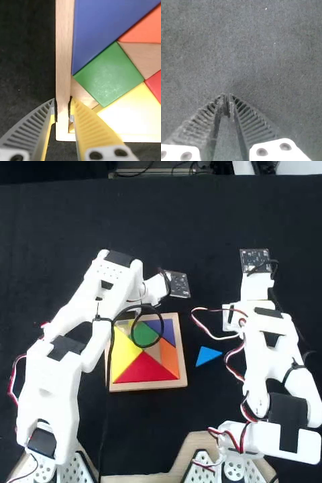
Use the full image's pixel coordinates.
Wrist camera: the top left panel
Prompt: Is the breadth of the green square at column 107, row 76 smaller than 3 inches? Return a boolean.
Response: True

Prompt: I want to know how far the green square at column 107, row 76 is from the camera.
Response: 10.2 centimeters

